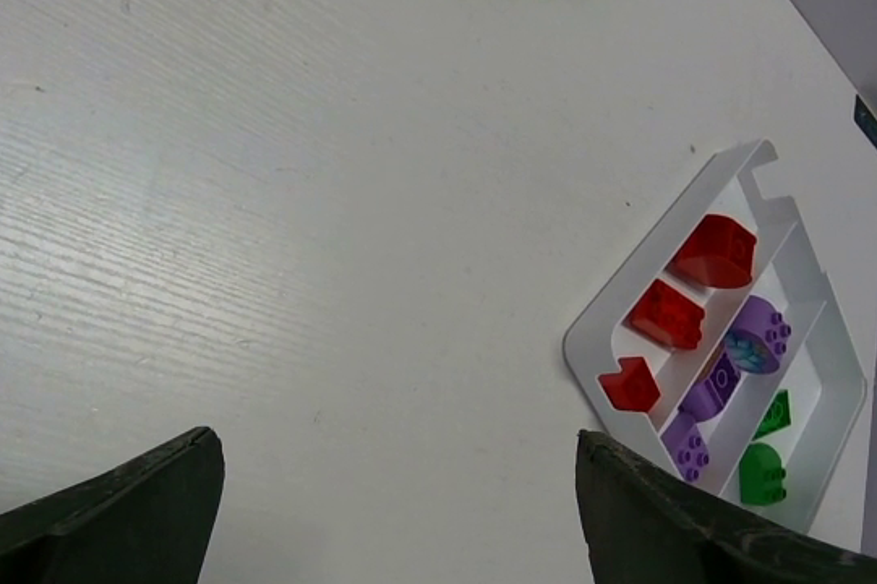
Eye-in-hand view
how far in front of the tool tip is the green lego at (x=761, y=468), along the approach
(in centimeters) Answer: Still 17.9 cm.
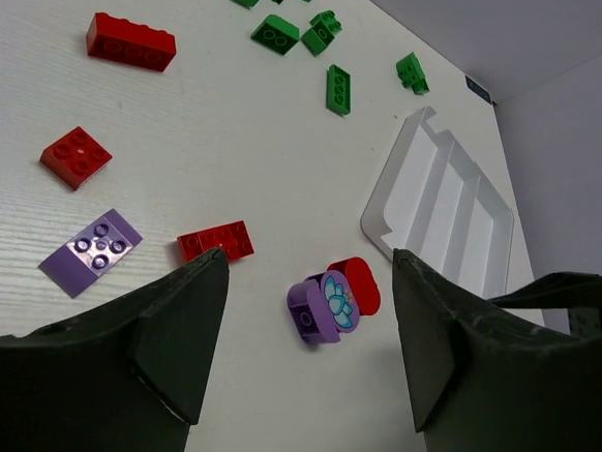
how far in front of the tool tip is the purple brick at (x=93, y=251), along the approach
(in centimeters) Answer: Still 7.2 cm.
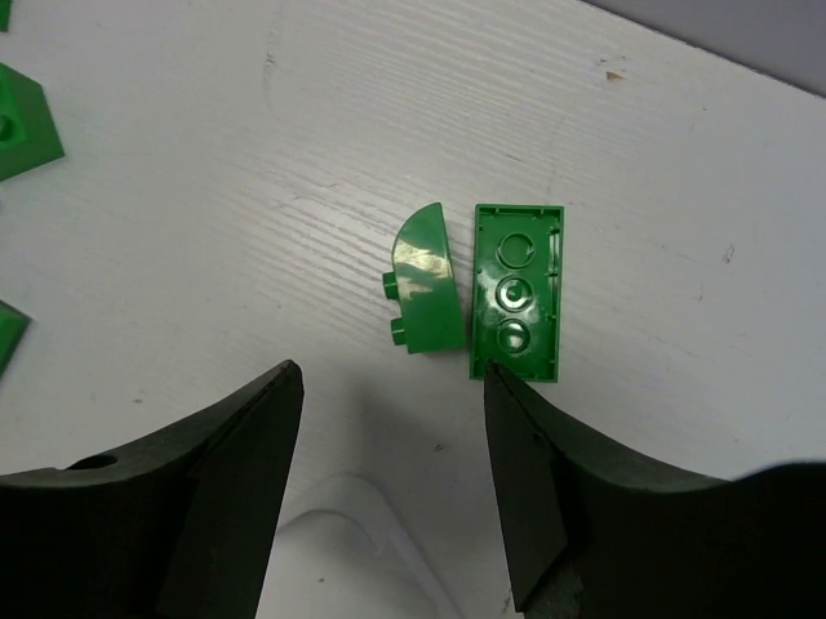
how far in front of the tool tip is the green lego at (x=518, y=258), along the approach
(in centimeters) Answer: Still 5.3 cm.
